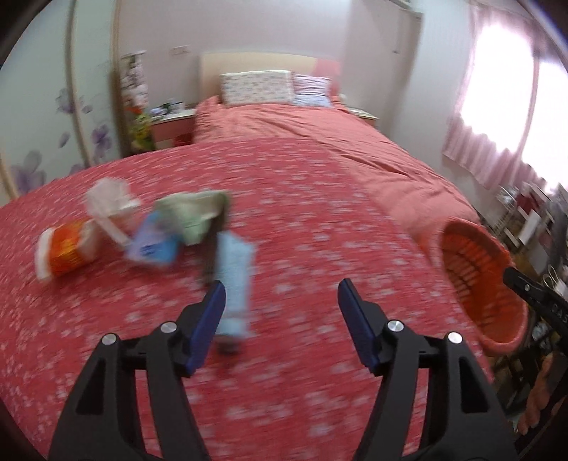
Q1. how far away is the pale green wrapper at 191,212 from the camera in this shot
Use centimetres. Answer in JSON.
A1. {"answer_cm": 21.2}

Q2. Given the surface at 221,303 and the surface at 270,384, return the one closer to the camera. Answer in JSON.
A2. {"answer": "surface at 221,303"}

Q3. Is there a light-blue tube in this image? Answer in JSON.
A3. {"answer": true}

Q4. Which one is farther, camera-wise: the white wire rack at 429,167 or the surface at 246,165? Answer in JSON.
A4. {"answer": null}

Q5. Does the photo show a blue packet? Answer in JSON.
A5. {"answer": true}

Q6. camera to the surface at 143,208 distance pls
Use centimetres. Answer in JSON.
A6. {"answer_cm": 25.6}

